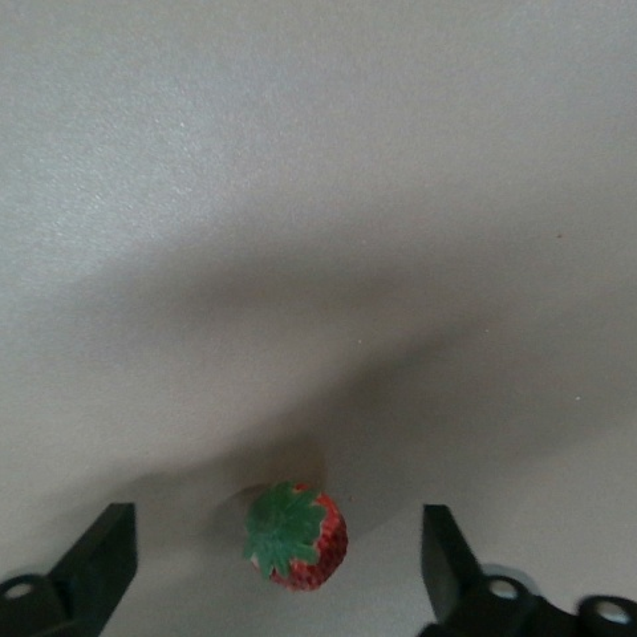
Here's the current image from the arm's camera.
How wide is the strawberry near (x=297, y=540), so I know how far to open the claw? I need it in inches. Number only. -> 1.3
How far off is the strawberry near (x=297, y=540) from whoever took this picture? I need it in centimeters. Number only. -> 15.4
